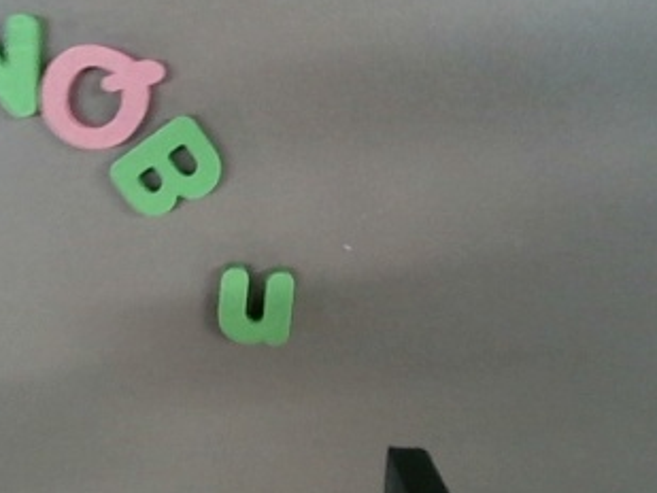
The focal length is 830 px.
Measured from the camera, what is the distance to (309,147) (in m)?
0.263

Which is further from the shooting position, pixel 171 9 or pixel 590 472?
pixel 590 472

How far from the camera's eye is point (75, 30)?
245 millimetres

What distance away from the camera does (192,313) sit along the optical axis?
0.269 metres

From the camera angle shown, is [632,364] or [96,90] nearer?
[96,90]

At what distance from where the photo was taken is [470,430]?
291 millimetres

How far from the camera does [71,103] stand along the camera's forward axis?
0.246 m

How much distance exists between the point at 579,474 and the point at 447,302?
77 millimetres

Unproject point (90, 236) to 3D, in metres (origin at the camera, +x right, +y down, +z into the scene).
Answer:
(-0.077, -0.003, 0.258)

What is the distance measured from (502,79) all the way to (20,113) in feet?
0.499

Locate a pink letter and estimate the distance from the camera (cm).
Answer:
[92,98], 25.0 cm

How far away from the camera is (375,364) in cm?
28.1

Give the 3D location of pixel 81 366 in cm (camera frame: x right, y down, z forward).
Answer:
(-8.1, 4.0, 26.7)

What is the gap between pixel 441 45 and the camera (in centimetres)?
26.3

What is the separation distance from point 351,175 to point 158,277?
0.231ft

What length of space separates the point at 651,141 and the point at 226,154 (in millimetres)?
137

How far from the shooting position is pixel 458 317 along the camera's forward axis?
28.2 cm
